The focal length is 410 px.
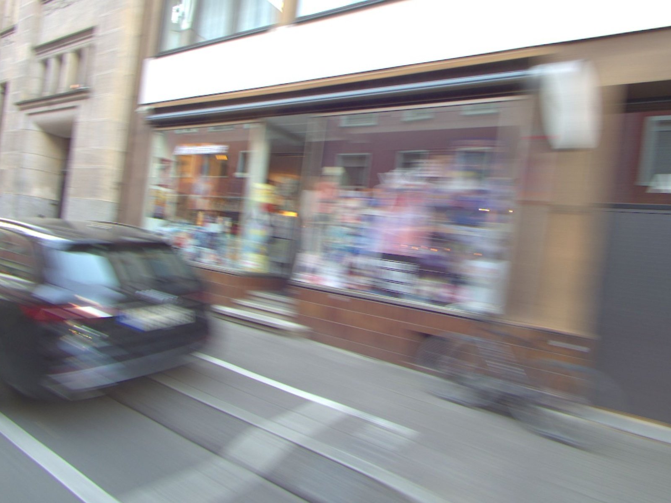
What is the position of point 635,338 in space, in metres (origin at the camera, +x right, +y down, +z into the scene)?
(3.28, 0.91, 4.36)

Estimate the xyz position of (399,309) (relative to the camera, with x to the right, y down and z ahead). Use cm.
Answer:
(84, 74, 539)

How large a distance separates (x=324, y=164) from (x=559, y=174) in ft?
14.1

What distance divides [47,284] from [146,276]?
770 mm

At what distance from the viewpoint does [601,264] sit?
4624 mm

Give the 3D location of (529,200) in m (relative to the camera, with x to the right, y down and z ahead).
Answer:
(1.95, -0.50, 4.08)

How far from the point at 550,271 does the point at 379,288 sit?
2155 millimetres

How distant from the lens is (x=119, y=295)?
3.26 meters

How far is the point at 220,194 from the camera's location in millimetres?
10893

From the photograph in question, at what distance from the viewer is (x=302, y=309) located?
6.29 meters

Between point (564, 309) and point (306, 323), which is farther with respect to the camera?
point (306, 323)

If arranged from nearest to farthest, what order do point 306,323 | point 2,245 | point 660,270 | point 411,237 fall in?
point 2,245 → point 660,270 → point 411,237 → point 306,323

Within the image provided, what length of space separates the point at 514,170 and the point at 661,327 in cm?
223

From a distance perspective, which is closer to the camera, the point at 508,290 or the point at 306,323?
the point at 508,290

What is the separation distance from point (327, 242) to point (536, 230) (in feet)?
10.2

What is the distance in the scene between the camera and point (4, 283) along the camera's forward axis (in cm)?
336

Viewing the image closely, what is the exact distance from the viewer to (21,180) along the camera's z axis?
11560mm

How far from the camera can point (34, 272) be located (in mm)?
3285

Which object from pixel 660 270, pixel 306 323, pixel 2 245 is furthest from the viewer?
pixel 306 323

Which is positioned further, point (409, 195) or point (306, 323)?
point (306, 323)

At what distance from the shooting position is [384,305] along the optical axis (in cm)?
552

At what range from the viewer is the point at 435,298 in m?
5.23

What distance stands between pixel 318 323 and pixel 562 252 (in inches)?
132
